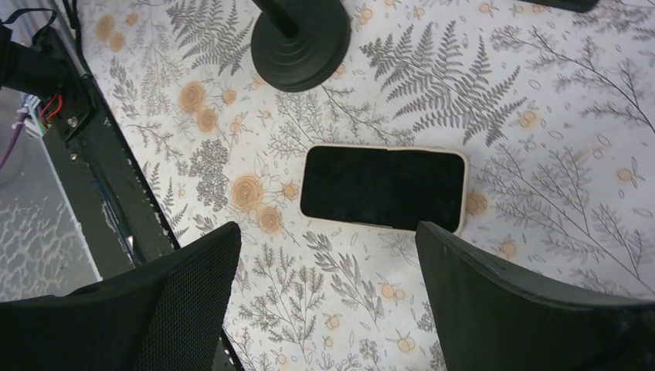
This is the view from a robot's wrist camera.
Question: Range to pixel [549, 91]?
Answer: Looks like 10.6 inches.

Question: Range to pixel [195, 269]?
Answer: Looks like 4.0 inches.

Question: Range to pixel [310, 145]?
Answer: Looks like 13.5 inches.

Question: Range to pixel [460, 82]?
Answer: Looks like 11.6 inches.

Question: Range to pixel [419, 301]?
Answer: Looks like 11.4 inches.

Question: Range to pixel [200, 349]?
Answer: Looks like 4.1 inches.

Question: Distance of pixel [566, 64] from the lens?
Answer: Pixel [566, 64] sits about 10.5 inches away.

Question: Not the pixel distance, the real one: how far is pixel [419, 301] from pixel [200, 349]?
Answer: Best guess: 8.8 inches.

